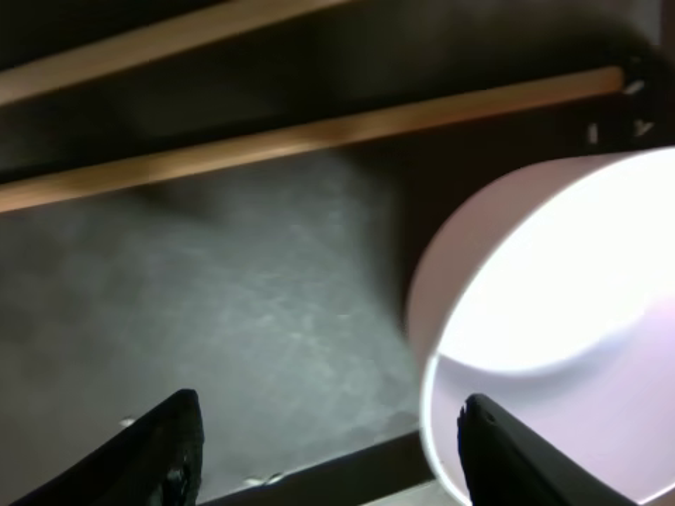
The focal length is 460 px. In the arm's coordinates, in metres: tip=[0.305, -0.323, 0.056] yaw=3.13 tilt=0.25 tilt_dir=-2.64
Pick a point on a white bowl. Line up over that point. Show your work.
White bowl: at (592, 308)
Spot straight below the gripper: (290, 297)
Gap right in the picture ~ 0.113 m
Gap up in the picture ~ -0.013 m
Picture right, in the arm's axes = (cos(yaw), sin(yaw)) = (cos(3.13), sin(3.13)) = (-1.000, 0.012)
Picture up, in the arm's axes = (-sin(yaw), cos(yaw)) = (-0.012, -1.000)
Move = gap right * picture right + gap up * picture up = 0.113 * (-1.000, 0.012) + (-0.013) * (-0.012, -1.000) = (-0.113, 0.014) m
New position = tip + move = (0.305, -0.323) + (-0.113, 0.014) = (0.192, -0.309) m
Distance to move = sqrt((-0.113)**2 + 0.014**2) = 0.114 m
Already lined up (within 0.02 m)? 0.114 >= 0.02, so no
